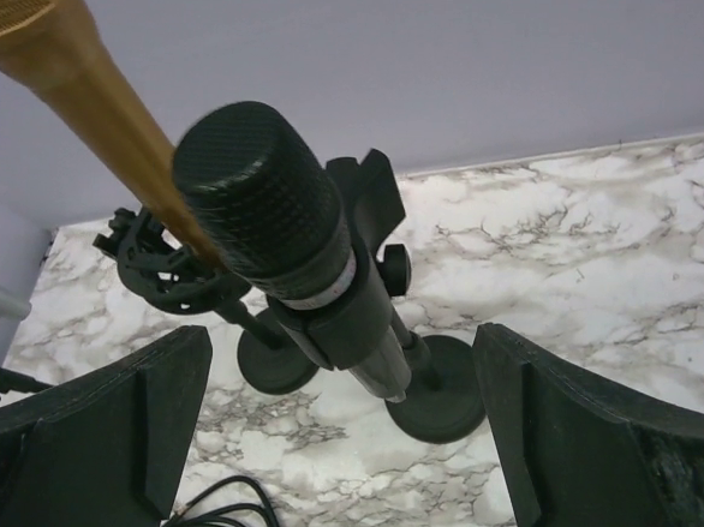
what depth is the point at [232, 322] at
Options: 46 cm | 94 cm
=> 46 cm
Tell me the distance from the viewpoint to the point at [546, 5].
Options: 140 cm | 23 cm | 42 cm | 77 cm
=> 42 cm
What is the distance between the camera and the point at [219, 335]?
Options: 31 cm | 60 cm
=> 60 cm
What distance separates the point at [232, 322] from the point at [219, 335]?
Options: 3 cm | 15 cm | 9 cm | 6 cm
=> 15 cm
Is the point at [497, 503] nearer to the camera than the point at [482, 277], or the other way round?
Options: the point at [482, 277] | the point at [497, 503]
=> the point at [497, 503]
